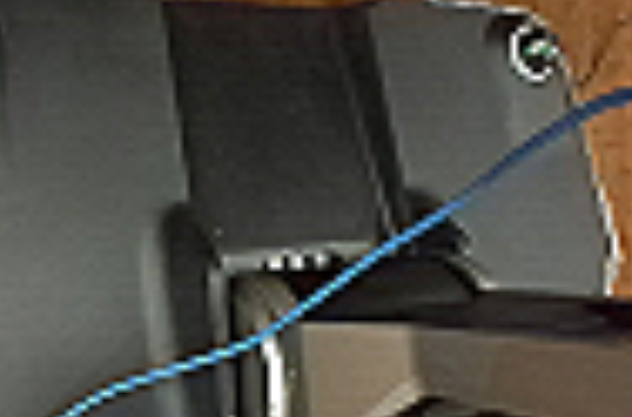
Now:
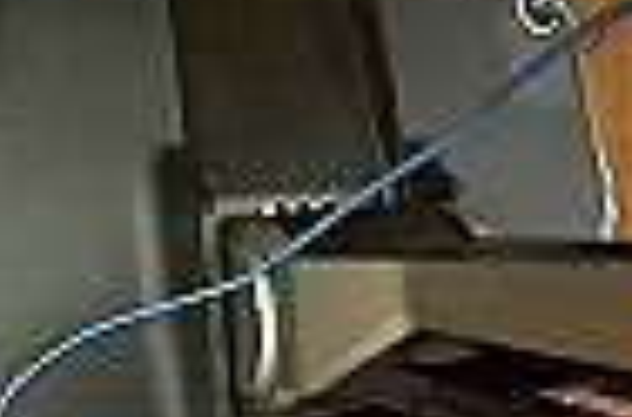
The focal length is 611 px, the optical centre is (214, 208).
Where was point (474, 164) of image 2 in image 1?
[479, 215]
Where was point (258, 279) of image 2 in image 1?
[267, 339]
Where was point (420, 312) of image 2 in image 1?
[429, 380]
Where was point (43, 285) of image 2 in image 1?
[52, 349]
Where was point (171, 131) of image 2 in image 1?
[177, 190]
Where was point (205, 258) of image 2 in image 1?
[212, 319]
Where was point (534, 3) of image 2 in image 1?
[528, 50]
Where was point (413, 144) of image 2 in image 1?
[413, 192]
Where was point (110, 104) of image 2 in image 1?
[116, 165]
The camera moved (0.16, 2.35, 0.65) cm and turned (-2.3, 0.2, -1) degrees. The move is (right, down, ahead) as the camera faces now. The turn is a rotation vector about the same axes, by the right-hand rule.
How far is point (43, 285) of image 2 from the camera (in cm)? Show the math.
In image 1: (52, 349)
Lens distortion: small
With the camera's turn undone = (52, 349) rotated by (2.3, -0.2, 1) degrees = (49, 321)
Parallax in y = 321 - 285 = 36 px
Pixels from centre = 321 - 208 = 113 px
Depth = (focal length × move down - pixels from centre × move ahead) / parallax = (611 × 2.35 - 113 × 0.65) / 36 = (1435.85 - 73.45) / 36 = 1362.4 / 36 = 37.8 cm
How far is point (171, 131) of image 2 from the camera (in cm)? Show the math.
In image 1: (177, 190)
Lens distortion: small
With the camera's turn undone = (177, 190) rotated by (2.3, -0.2, 1) degrees = (175, 165)
Parallax in y = 165 - 131 = 34 px
Pixels from centre = 165 - 208 = -43 px
Depth = (focal length × move down - pixels from centre × move ahead) / parallax = (611 × 2.35 - (-43) × 0.65) / 34 = (1435.85 - (-27.95)) / 34 = 1463.8 / 34 = 43.1 cm
